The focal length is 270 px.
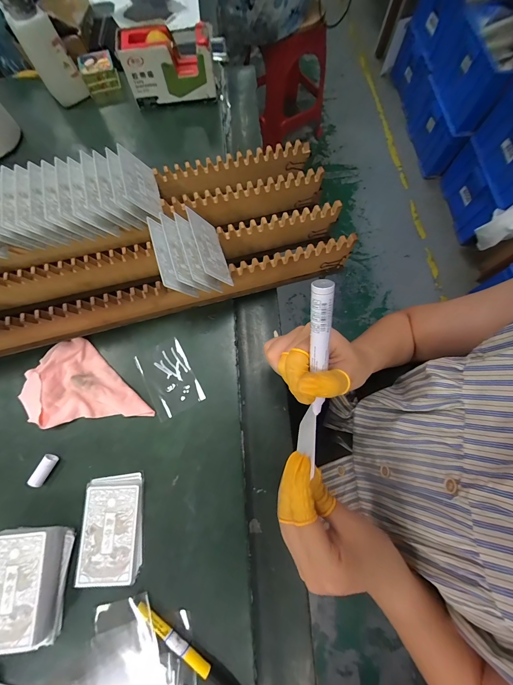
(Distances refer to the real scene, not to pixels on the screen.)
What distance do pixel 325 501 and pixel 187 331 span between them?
0.768ft

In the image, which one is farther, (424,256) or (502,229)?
(424,256)

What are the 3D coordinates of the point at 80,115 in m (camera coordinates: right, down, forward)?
(-0.299, -0.387, 0.438)

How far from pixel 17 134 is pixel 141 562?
618mm

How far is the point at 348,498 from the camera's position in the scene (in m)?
0.395

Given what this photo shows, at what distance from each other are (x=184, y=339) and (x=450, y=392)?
29.1cm

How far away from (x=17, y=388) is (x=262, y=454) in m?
0.299

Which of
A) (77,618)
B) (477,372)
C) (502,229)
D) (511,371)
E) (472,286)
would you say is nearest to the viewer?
(511,371)

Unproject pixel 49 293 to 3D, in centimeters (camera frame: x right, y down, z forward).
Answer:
(-25.1, -6.1, 32.2)

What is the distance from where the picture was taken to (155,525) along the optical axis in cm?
28.7

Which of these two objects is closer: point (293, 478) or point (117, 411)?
point (293, 478)

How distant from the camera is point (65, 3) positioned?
44.5cm

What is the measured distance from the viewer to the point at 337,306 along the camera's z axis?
1.129 metres

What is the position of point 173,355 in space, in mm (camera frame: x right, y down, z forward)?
(-104, 15, 336)

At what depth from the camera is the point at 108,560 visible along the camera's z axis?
0.276m

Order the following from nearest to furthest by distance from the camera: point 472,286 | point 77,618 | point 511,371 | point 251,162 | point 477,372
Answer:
point 511,371, point 477,372, point 77,618, point 251,162, point 472,286

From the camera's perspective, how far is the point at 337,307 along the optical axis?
1.131 meters

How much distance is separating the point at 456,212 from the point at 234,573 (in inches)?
60.72

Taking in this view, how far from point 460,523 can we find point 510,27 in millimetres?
1697

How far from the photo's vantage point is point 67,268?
299mm

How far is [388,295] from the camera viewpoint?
1.169m

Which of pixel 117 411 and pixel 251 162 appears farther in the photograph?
pixel 251 162

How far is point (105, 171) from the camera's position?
295 mm
